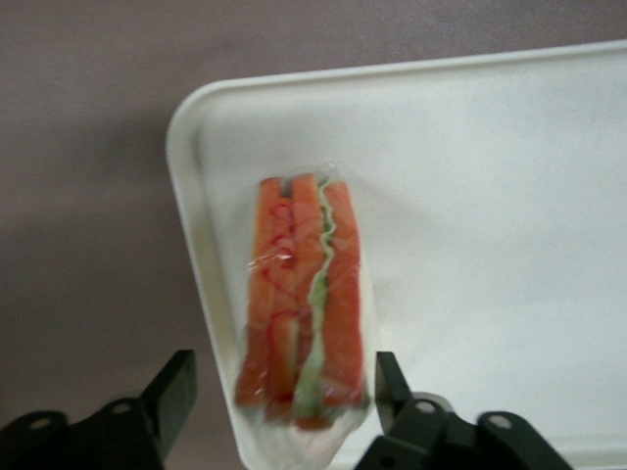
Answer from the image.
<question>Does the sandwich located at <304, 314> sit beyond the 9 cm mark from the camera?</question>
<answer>Yes</answer>
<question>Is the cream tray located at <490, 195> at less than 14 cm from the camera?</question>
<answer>No</answer>
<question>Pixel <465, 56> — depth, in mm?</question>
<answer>Approximately 177 mm.</answer>
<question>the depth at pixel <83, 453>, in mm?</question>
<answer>Around 99 mm.</answer>
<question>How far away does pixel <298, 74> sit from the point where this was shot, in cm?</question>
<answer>Approximately 17.9 cm.</answer>
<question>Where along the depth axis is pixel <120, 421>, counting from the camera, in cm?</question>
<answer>Looks like 10.3 cm.</answer>
